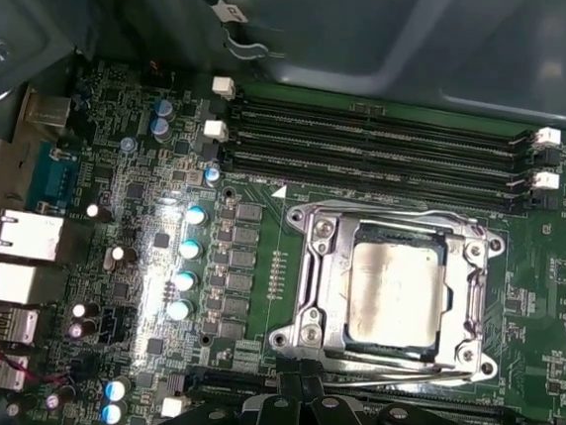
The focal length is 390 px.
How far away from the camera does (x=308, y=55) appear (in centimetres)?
17.7

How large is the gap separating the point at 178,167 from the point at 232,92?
0.04m

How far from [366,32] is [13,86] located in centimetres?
13.2

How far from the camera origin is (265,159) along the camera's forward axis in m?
0.18

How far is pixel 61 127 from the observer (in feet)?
0.52

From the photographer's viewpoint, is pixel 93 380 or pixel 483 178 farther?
pixel 483 178

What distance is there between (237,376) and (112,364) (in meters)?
0.06

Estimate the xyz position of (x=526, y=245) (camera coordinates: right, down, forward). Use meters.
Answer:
(0.117, 0.016, 0.188)

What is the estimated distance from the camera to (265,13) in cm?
15.2

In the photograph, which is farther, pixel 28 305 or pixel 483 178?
pixel 483 178

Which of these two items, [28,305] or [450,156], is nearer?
[28,305]

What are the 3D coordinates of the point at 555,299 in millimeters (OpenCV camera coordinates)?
(129, 41, 185)

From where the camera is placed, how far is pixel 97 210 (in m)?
0.17

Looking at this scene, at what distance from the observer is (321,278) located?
173 millimetres

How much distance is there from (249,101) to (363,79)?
0.06 meters

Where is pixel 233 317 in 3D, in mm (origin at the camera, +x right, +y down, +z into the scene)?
(-22, 47, 173)

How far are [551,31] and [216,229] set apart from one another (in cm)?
14.8

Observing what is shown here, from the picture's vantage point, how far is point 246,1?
14.7cm

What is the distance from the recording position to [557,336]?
182mm

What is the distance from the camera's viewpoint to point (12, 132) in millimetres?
152
